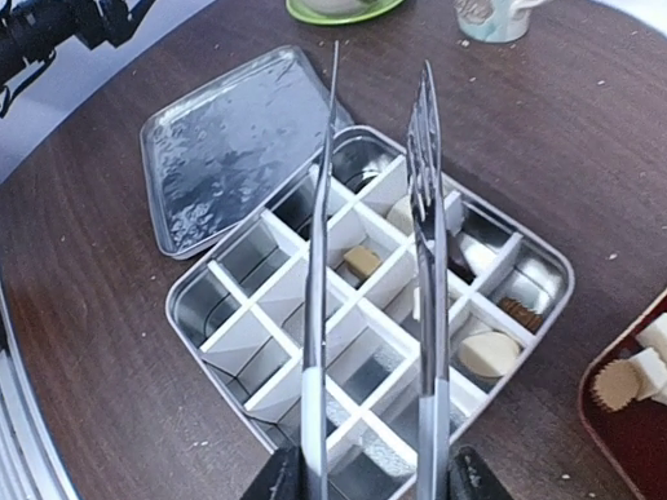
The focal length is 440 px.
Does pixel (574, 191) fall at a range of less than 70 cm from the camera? Yep.
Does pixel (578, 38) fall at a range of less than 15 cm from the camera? Nope.
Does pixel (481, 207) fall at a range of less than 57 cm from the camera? Yep.
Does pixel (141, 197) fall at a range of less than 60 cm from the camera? Yep.
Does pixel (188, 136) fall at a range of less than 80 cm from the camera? Yep.
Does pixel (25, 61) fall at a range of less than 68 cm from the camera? Yep.
